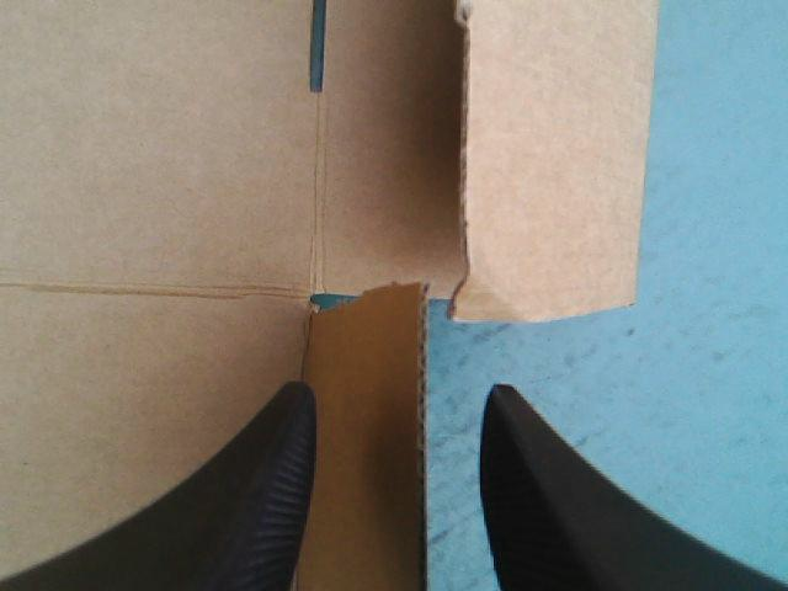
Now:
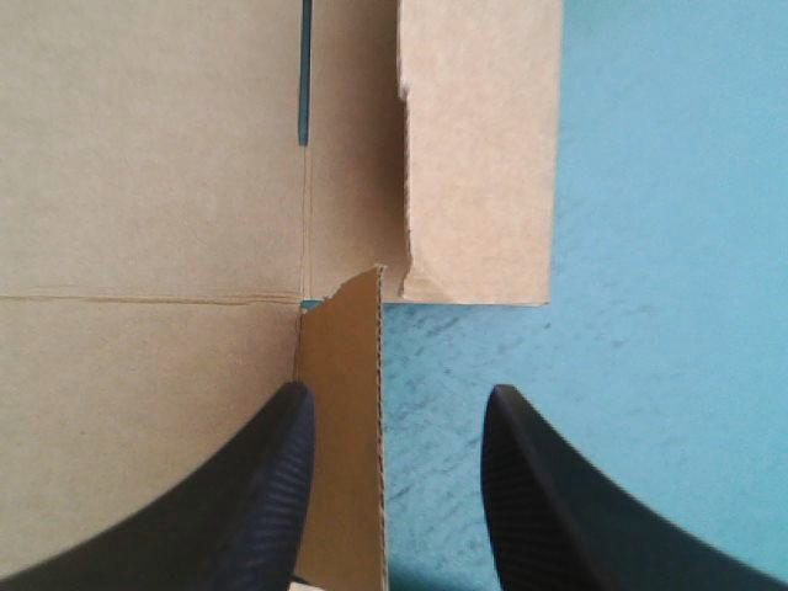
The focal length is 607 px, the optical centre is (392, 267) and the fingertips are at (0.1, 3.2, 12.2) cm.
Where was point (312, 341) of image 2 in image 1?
[327, 352]
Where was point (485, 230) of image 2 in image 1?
[566, 216]
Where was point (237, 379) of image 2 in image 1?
[227, 397]
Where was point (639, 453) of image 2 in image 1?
[741, 493]
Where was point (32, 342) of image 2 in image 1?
out of view
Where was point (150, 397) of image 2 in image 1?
[115, 417]
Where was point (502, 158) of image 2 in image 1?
[591, 114]
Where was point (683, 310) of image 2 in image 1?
out of view
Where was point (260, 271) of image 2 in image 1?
[258, 255]
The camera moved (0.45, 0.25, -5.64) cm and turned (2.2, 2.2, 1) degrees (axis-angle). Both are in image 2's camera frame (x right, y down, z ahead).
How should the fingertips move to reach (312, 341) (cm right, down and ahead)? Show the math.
In image 1: (327, 352)
Lens distortion: small
With the camera's turn undone = (327, 352) rotated by (-2.2, -2.2, -1) degrees = (305, 378)
Disparity in y = 378 - 341 = 37 px
Pixels from centre = 378 - 267 = 111 px
Depth = (focal length * move down - pixels from centre * move ahead) / disparity = (607 * 0.25 - 111 * (-5.64)) / 37 = (151.75 - (-626.04)) / 37 = 777.79 / 37 = 21.0 cm
Right of the camera = (x - centre x) * depth / focal length = (312 - 392) * 21.0 / 607 = -2.8 cm
Down from the camera = (y - centre y) * depth / focal length = (341 - 267) * 21.0 / 607 = 2.6 cm
Offset = (right, down, depth) - fingertips = (-2.8, 2.6, 21.0) - (0.1, 3.2, 12.2) = (-2.9, -0.6, 8.8) cm
Would the fingertips close on that exact spot? no
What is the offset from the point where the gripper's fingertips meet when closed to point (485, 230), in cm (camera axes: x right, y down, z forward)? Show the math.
In image 1: (566, 216)
Lens distortion: small
With the camera's turn undone = (566, 216) rotated by (-2.2, -2.2, -1) degrees = (540, 237)
Disparity in x = 540 - 485 = 55 px
Pixels from centre = 540 - 392 = 148 px
Depth = (focal length * move right - pixels from centre * move ahead) / disparity = (607 * 0.45 - 148 * (-5.64)) / 55 = (273.15 - (-834.72)) / 55 = 1107.87 / 55 = 20.1 cm
Right of the camera = (x - centre x) * depth / focal length = (485 - 392) * 20.1 / 607 = 3.1 cm
Down from the camera = (y - centre y) * depth / focal length = (230 - 267) * 20.1 / 607 = -1.2 cm
Offset = (right, down, depth) - fingertips = (3.1, -1.2, 20.1) - (0.1, 3.2, 12.2) = (3.0, -4.4, 7.9) cm
Would the fingertips close on that exact spot? no
